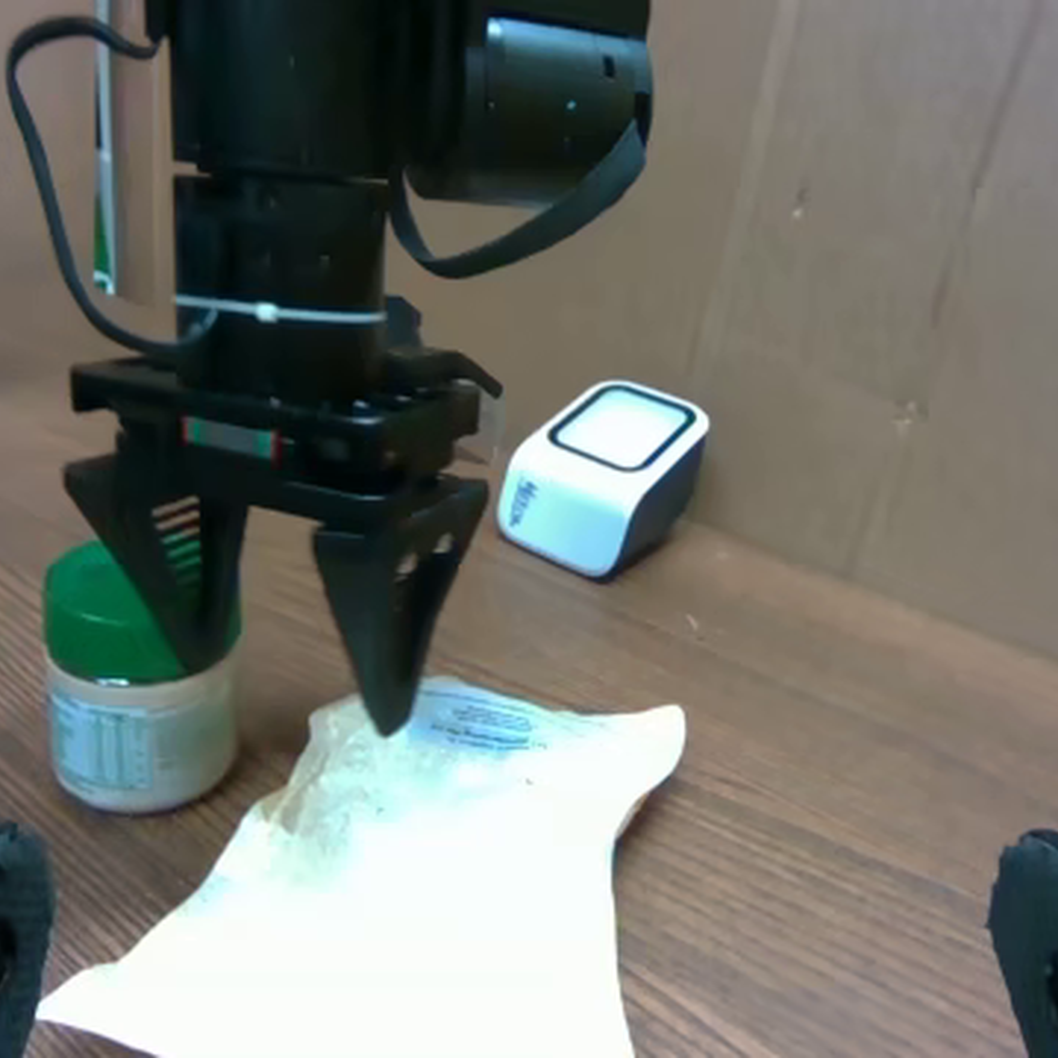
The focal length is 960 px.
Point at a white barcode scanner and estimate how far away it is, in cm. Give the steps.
Pixel: (606, 465)
Endpoints: (528, 440), (683, 510)
Size in the image = √((683 - 528)² + (510 - 440)²) = 170 px
Real size ≈ 11.0 cm
Distance = focal length · real size / size in the image = 960 · 11.0 / 170 = 62.1 cm
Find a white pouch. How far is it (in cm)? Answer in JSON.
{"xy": [392, 930], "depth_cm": 28.8}
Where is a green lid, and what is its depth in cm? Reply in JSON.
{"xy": [104, 642], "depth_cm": 31.1}
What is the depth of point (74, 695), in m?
0.32
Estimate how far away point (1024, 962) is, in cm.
9.2
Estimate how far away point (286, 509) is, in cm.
24.7
